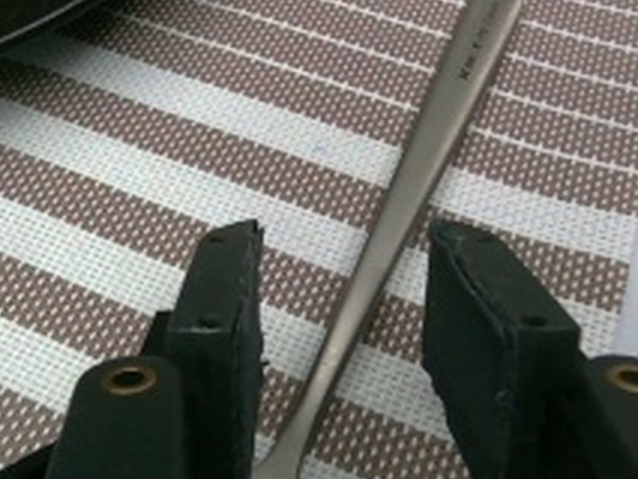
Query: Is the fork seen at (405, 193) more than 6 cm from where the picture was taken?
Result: yes
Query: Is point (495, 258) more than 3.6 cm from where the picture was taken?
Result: yes
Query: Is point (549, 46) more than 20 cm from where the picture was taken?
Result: no
